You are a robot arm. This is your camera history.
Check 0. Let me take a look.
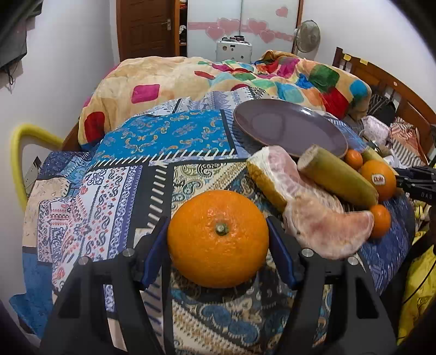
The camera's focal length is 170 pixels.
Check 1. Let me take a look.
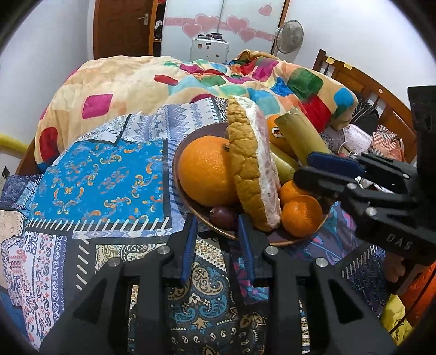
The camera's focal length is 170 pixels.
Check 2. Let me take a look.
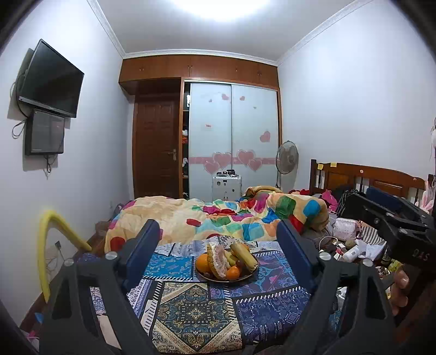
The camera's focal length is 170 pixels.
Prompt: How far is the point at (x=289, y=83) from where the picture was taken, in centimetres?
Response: ~206.7cm.

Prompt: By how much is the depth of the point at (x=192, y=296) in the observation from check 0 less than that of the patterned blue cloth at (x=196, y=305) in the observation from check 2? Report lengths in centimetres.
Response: 20.8cm.

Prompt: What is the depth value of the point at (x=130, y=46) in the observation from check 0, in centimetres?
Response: ~164.4cm.

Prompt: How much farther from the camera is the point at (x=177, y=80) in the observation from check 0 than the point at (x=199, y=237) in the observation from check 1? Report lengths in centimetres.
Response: 33.3cm.

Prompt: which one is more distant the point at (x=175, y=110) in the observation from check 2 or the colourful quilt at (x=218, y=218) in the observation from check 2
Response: The point at (x=175, y=110) in the observation from check 2.

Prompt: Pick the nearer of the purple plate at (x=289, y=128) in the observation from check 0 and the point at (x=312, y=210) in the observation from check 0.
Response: The point at (x=312, y=210) in the observation from check 0.

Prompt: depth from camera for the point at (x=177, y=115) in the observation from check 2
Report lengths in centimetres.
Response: ~276.7cm.

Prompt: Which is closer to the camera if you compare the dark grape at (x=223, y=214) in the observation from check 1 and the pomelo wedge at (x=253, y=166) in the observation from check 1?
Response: The pomelo wedge.

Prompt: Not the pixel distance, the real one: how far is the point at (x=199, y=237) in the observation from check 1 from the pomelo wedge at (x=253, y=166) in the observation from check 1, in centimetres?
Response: ~8.1cm.

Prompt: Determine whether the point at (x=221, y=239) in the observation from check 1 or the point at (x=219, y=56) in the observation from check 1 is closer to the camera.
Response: The point at (x=221, y=239) in the observation from check 1.

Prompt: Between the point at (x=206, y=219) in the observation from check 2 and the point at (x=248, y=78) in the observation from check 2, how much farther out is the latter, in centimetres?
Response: ~134.0cm.

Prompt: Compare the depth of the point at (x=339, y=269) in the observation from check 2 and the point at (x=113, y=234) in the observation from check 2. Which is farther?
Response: The point at (x=113, y=234) in the observation from check 2.

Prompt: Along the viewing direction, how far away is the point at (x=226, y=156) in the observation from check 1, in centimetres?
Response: ~13.0cm.

